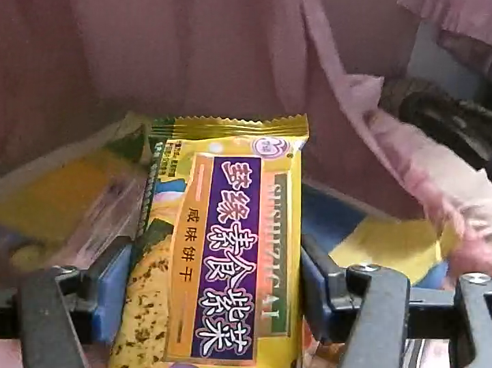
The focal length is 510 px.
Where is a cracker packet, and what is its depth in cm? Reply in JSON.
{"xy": [213, 311], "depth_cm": 11.5}
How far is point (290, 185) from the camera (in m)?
0.14
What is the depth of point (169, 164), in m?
0.15
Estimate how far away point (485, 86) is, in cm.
85.2
